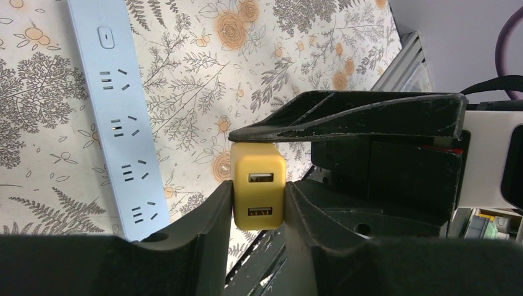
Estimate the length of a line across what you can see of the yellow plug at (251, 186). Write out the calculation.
Actual size ≈ 2.5 cm
Edges: (233, 186), (284, 186)
Size in the image = 284 - 233 = 51 px
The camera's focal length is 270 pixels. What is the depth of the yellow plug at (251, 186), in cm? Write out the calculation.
Depth = focal length * actual size / size in the image = 270 * 2.5 / 51 = 13.2 cm
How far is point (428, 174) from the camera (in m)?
0.15
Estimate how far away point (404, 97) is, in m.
0.15
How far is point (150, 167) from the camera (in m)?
0.26
